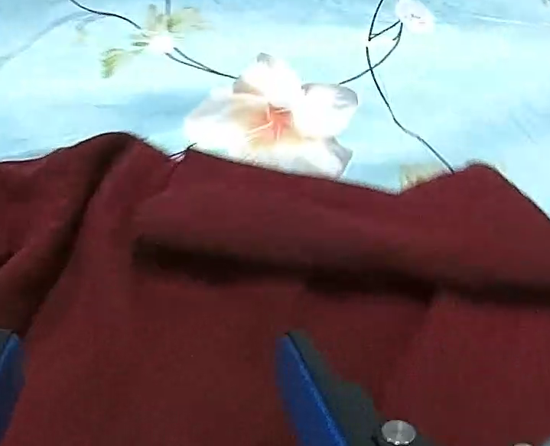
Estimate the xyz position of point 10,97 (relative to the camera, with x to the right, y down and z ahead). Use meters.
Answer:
(-0.182, -0.091, 0.285)

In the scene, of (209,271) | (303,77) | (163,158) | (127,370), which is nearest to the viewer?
(127,370)

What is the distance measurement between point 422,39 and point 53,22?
10.69 inches

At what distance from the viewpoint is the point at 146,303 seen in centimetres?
19.8

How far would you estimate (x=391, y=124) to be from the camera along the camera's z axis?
0.258 m

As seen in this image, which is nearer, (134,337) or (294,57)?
(134,337)

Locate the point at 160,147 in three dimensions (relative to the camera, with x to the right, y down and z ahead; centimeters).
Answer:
(-6.5, -4.4, 26.3)

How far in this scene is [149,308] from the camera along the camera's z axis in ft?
0.646

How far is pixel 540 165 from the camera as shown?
242 millimetres

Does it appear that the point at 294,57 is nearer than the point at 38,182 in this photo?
No

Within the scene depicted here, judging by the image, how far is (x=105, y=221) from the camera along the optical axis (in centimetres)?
21.5

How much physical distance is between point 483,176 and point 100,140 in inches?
8.17

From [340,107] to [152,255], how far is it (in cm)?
13.6

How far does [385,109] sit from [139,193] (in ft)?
0.480

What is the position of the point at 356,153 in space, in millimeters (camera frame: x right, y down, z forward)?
(45, -36, 248)

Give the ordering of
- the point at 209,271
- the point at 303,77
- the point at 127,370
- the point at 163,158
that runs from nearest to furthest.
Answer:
the point at 127,370 → the point at 209,271 → the point at 163,158 → the point at 303,77

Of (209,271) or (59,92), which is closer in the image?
(209,271)

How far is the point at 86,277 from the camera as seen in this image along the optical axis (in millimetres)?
201

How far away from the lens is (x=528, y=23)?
11.79 inches

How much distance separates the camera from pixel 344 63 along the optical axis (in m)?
0.283

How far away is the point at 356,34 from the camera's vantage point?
296 millimetres

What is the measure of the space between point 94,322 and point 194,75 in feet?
0.555

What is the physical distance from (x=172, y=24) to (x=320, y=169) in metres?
0.158
